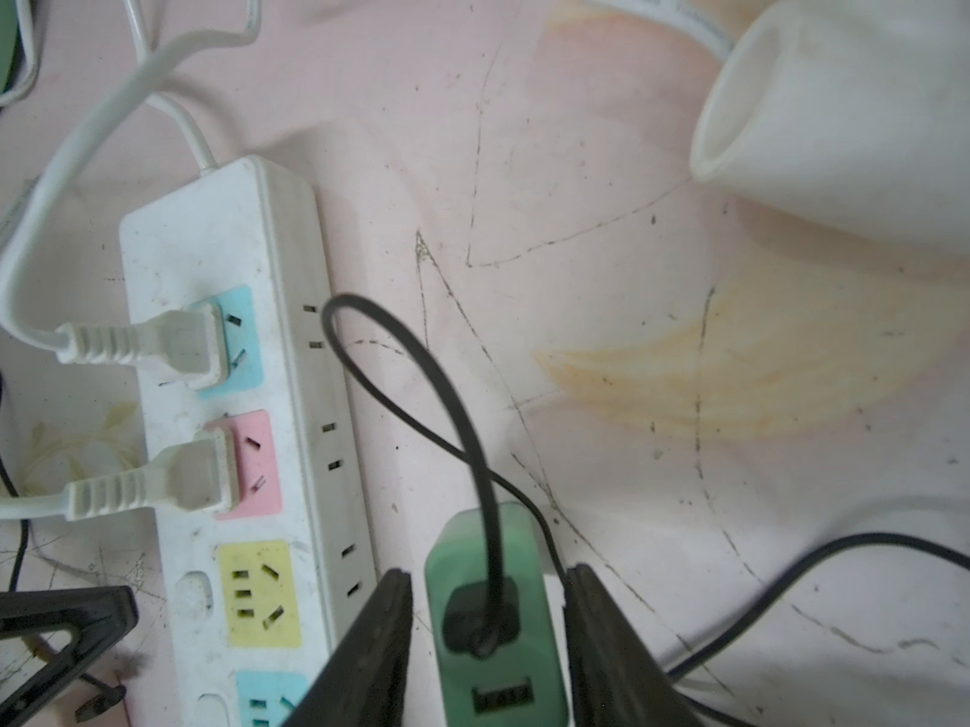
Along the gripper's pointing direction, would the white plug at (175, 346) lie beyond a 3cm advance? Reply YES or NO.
YES
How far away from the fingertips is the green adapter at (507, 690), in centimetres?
Distance is 2.2cm.
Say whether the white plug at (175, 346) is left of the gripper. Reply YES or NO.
YES
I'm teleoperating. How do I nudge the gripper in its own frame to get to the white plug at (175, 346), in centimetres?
The gripper should go 10.6cm left, 2.9cm up and 6.3cm forward.
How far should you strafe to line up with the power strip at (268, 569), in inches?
My estimate is 3.0in left.
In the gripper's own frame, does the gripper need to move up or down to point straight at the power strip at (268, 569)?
The gripper should go down.
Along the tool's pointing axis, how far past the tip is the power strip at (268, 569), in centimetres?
Something like 3.4cm.
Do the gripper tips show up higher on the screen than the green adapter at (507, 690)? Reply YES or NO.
YES.
